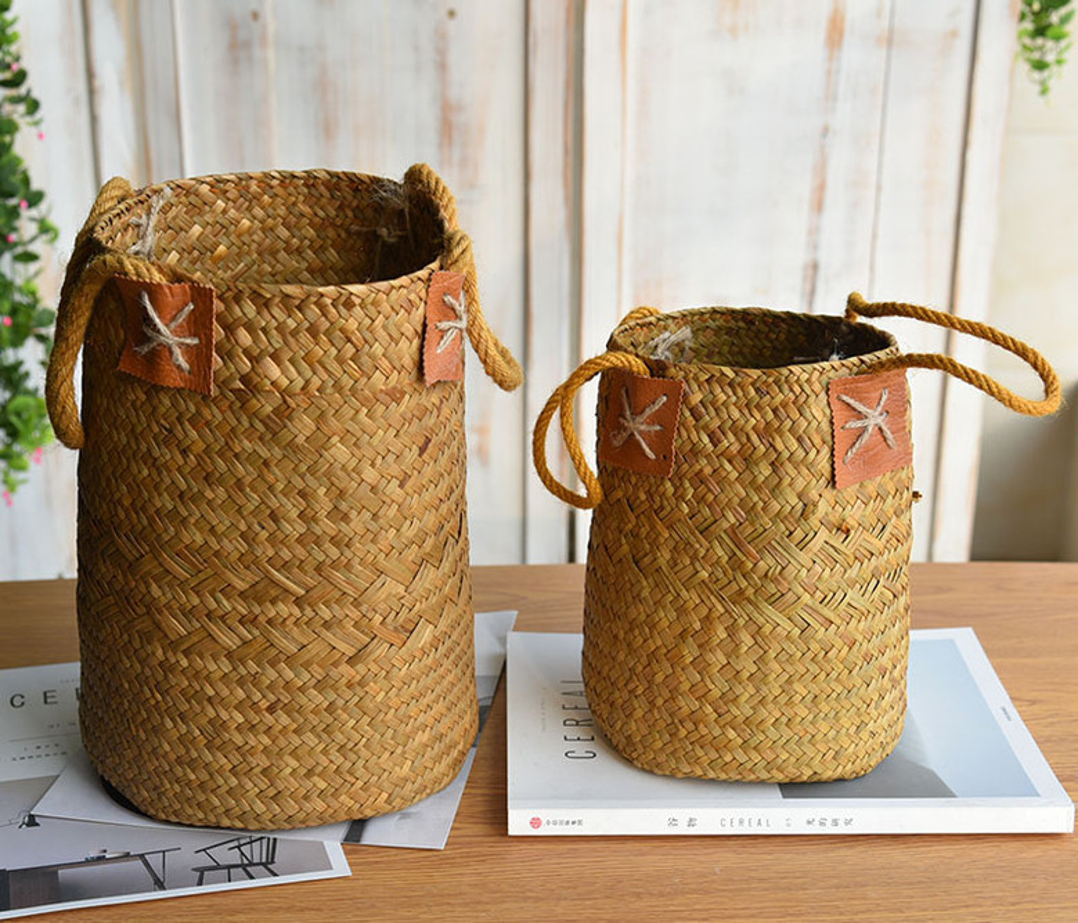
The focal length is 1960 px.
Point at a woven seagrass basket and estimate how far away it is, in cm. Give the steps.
Location: (274, 493)
Endpoints: (269, 177), (274, 825)
Apparent size = √((274 - 269)² + (825 - 177)²) = 648 px
Actual size ≈ 31.0 cm
Distance from the camera = focal length × actual size / apparent size = 1960 × 31.0 / 648 = 93.8 cm
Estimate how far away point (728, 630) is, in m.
0.96
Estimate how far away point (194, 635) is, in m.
0.93
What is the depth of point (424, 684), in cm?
97.4
